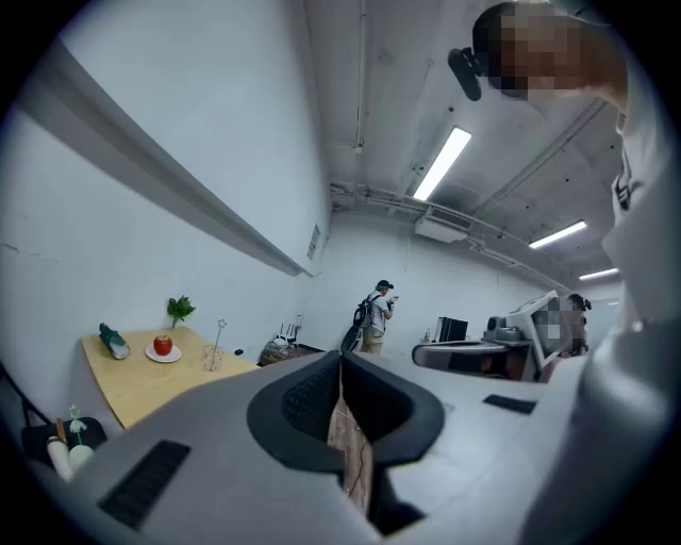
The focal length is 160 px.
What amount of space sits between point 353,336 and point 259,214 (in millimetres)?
2343

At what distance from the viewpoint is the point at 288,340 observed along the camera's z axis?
217.0cm

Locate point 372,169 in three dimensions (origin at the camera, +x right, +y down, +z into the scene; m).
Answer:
(0.540, -1.720, 2.355)

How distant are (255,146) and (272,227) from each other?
658mm

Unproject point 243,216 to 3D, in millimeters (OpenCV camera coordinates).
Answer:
(-622, -367, 907)

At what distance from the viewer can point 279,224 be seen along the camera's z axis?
4.593 ft

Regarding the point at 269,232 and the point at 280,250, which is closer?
the point at 269,232

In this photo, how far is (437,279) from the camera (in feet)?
10.72

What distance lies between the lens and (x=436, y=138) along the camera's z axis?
1.52 meters

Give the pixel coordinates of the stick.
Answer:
[217, 340]

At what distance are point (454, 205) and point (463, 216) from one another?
0.28 meters

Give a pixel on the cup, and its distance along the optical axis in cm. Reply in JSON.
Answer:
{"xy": [212, 360], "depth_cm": 53.4}

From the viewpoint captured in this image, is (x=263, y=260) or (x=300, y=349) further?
(x=300, y=349)

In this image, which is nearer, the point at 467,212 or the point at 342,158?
the point at 342,158

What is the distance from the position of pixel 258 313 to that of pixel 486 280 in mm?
4939

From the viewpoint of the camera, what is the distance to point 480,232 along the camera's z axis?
9.129 feet

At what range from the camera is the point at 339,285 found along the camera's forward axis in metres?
3.24

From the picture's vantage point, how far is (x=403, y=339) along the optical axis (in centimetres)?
305.9

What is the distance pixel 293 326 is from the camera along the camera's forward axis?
98.88 inches
